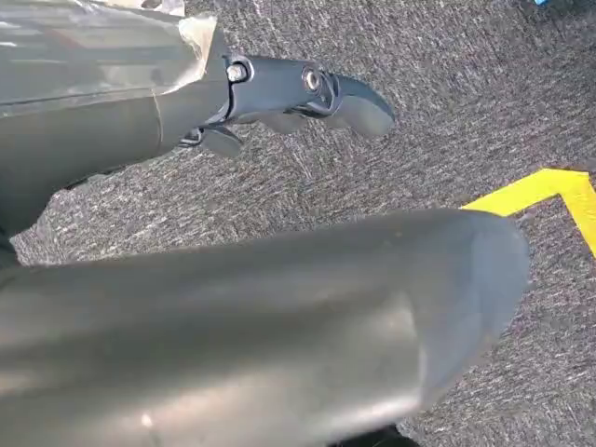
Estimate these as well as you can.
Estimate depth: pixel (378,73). ~52.9 cm
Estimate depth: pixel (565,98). ~49.5 cm
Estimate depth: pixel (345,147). ~54.1 cm
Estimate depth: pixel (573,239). ~50.1 cm
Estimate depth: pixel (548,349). ~51.1 cm
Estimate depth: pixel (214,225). ~57.6 cm
